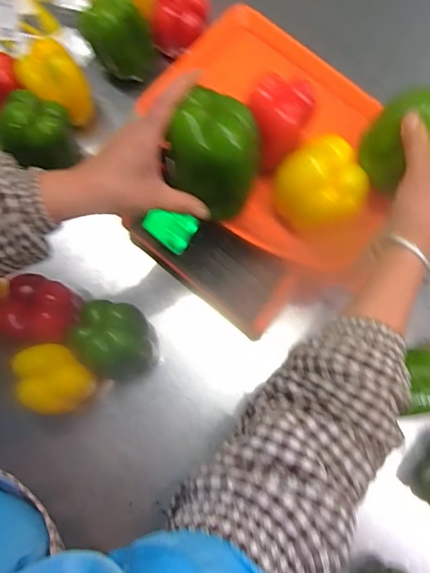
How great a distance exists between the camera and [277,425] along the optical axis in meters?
0.274

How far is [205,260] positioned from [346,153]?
0.201 metres

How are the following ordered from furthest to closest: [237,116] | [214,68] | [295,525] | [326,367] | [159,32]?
[159,32]
[214,68]
[237,116]
[326,367]
[295,525]

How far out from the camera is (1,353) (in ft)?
1.881

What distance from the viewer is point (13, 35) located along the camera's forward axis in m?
0.661

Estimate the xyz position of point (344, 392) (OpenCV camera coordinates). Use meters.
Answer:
(0.089, 0.074, 0.289)

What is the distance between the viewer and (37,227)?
0.390 metres

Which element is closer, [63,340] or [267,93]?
[267,93]

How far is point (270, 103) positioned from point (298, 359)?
0.235 metres

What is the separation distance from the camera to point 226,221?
1.513 ft

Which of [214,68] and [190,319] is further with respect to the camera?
[190,319]

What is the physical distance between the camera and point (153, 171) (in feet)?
1.315

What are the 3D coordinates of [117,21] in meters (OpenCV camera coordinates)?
(-0.118, -0.319, 0.579)

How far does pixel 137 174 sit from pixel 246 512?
0.955 ft

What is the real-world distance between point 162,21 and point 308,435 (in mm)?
569

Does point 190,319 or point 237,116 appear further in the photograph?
point 190,319

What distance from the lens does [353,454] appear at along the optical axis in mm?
278

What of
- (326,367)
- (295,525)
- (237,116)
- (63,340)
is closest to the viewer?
(295,525)

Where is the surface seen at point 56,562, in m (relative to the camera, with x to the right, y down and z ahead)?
(-0.082, 0.144, 0.216)

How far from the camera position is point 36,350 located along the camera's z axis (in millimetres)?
461

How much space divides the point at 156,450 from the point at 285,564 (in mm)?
334

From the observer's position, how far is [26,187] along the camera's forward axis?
0.379 metres
